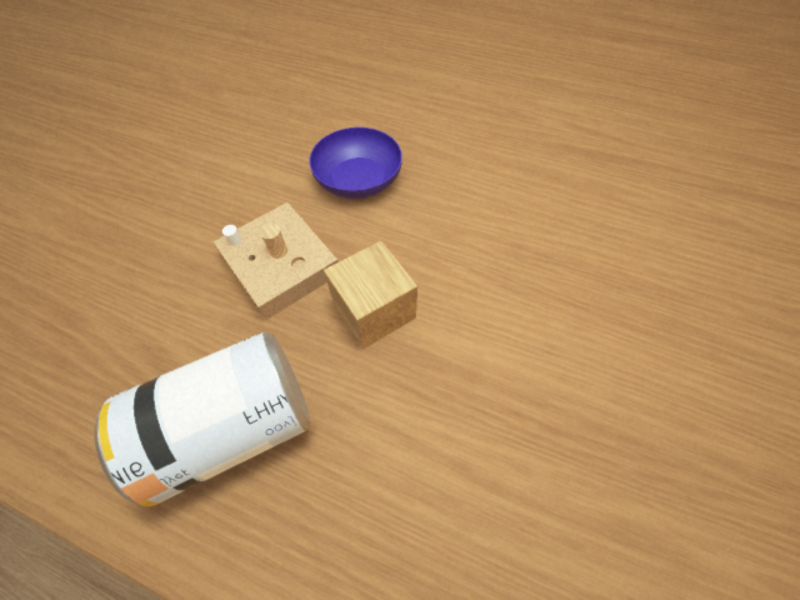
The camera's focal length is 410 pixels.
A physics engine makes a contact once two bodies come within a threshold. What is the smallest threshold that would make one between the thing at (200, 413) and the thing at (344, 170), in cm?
roughly 17 centimetres
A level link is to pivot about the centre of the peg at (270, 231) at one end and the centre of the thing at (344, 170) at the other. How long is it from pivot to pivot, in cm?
roughly 13 centimetres
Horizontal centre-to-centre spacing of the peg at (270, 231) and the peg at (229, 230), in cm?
roughly 4 centimetres
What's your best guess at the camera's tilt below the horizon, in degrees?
roughly 59°
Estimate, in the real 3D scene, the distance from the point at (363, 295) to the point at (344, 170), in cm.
roughly 20 centimetres
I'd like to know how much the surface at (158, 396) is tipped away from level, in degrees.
roughly 14°
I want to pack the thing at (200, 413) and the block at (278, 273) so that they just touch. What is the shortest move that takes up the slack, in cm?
roughly 4 centimetres
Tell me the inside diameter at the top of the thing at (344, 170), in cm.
roughly 9 centimetres
